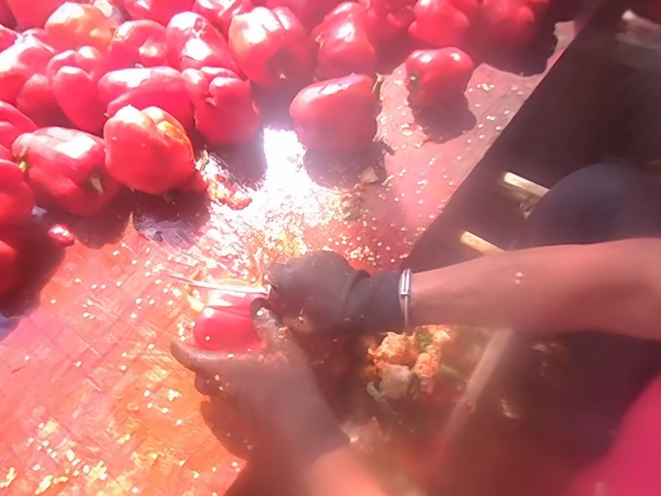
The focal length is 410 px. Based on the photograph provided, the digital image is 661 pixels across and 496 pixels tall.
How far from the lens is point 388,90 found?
1.943 feet

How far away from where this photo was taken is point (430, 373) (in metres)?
0.461

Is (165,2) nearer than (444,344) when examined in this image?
No

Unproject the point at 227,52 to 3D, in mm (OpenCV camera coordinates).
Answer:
(-143, -271, 570)

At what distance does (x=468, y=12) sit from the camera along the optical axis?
555 millimetres

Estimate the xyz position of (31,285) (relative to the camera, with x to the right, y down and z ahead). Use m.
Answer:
(-0.365, 0.046, 0.490)

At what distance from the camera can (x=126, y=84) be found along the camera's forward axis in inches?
19.62

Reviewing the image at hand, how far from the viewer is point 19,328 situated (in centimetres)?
46.7

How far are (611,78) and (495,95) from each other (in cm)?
34.3

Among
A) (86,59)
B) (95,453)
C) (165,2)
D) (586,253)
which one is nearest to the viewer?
(586,253)

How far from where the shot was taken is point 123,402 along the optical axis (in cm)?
43.0

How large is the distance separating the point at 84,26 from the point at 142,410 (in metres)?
0.504

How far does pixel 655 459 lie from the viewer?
0.259 m

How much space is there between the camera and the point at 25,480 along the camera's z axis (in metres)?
0.402

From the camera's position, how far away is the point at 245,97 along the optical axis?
501 mm

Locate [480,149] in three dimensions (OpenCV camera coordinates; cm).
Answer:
(19.1, -12.6, 54.1)

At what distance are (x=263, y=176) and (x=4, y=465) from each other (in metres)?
0.420

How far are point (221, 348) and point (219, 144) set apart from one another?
29.1 cm

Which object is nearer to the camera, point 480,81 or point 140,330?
point 140,330

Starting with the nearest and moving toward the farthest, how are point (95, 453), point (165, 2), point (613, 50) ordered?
point (95, 453) < point (165, 2) < point (613, 50)

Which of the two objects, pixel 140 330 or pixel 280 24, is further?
pixel 280 24

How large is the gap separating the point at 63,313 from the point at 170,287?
12.8 centimetres

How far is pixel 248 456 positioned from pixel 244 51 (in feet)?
1.565
